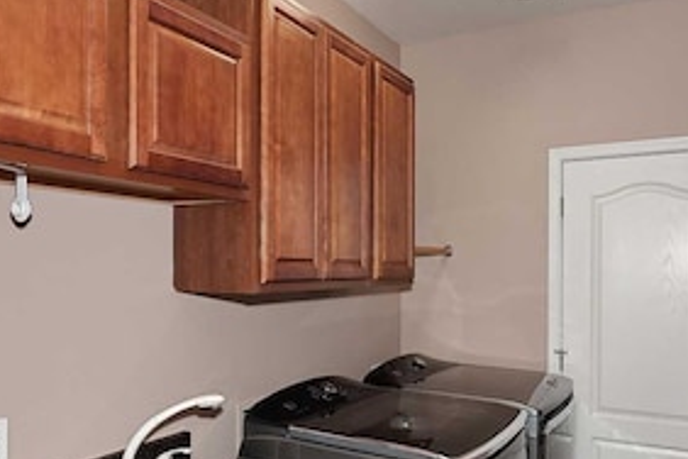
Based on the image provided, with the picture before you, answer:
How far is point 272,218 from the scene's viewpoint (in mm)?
1827

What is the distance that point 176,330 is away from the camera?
197cm

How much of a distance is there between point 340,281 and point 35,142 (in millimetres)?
1165

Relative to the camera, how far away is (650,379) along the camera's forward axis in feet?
9.69

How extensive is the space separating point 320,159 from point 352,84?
0.35 meters

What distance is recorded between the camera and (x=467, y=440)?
194 centimetres

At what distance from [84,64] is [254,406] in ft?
4.30

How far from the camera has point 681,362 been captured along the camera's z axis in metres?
2.90

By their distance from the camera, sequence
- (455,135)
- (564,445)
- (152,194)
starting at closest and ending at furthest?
(152,194) < (564,445) < (455,135)

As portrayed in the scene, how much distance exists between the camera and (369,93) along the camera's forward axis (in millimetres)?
2377

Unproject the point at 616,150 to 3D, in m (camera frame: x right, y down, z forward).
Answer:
(1.20, -0.34, 3.04)

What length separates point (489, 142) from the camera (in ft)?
10.9

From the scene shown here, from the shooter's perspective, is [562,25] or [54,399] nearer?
[54,399]

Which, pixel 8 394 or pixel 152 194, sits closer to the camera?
pixel 8 394

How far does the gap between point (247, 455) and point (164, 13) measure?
135 cm

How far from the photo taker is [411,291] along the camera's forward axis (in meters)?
3.44

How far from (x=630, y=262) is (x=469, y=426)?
4.42 feet

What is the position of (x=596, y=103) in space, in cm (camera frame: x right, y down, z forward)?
(113, -55, 311)

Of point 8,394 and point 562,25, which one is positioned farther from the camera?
point 562,25

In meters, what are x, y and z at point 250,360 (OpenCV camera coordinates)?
(-0.33, 0.46, 2.27)

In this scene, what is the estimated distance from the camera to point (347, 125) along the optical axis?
224 centimetres

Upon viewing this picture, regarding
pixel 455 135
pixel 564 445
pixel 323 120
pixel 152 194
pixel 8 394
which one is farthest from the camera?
pixel 455 135

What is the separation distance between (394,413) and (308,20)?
1.30 metres
